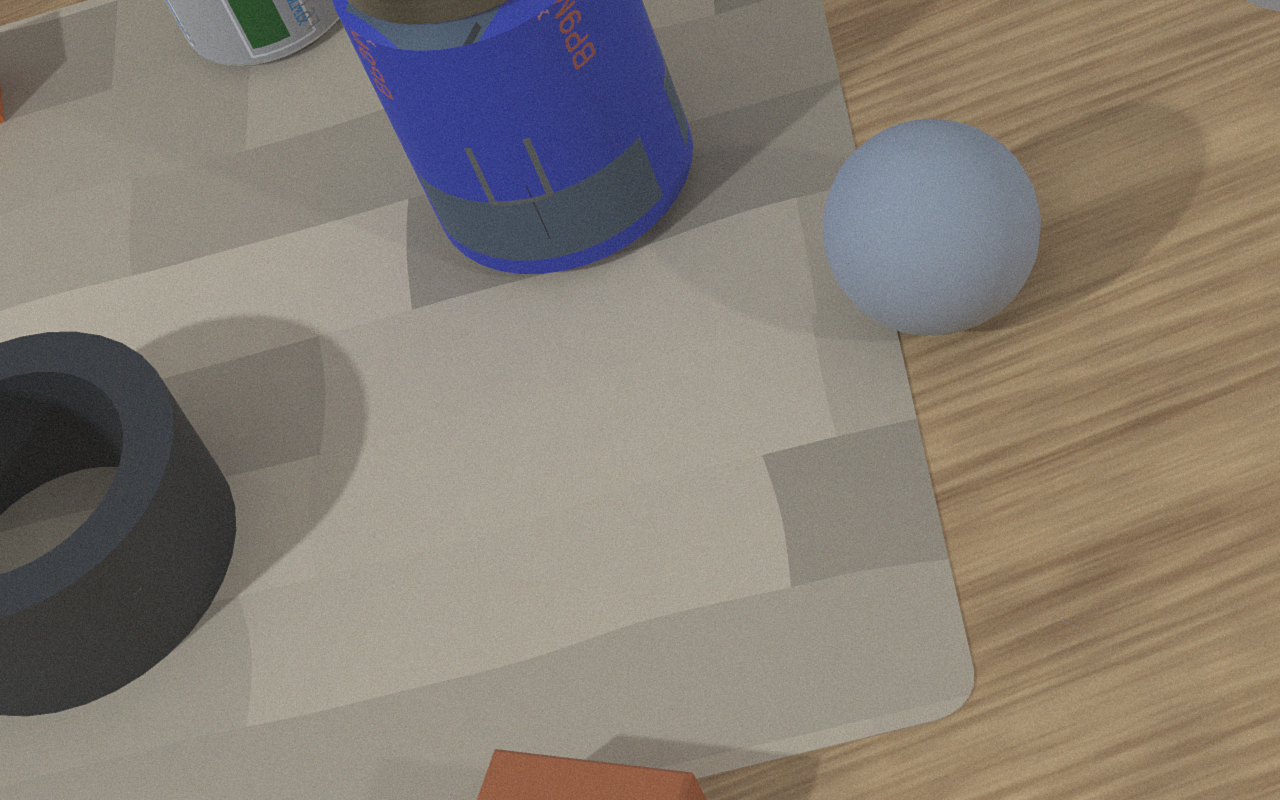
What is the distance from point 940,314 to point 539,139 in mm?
132

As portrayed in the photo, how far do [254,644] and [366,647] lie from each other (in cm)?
3.6

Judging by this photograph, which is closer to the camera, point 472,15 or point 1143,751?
point 1143,751

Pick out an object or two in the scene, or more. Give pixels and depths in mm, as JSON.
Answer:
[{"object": "ball", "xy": [931, 227], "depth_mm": 746}]

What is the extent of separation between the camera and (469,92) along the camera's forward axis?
78.4cm

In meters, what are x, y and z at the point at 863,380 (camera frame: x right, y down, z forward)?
(0.065, -0.006, 0.790)

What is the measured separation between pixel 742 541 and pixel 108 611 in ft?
0.60

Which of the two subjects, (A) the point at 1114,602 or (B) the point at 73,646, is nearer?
(A) the point at 1114,602

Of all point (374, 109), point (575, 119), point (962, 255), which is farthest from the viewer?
point (374, 109)

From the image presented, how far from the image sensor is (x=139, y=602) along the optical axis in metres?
0.78

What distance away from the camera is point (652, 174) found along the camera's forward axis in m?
0.83

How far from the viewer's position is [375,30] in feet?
2.56

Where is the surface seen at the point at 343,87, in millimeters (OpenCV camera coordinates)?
(-102, -108, 935)

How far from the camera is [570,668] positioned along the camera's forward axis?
75.4 cm

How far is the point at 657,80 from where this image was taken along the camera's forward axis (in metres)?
0.83

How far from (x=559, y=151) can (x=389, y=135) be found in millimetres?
125

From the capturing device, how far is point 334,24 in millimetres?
955

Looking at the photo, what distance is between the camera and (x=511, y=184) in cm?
81.3
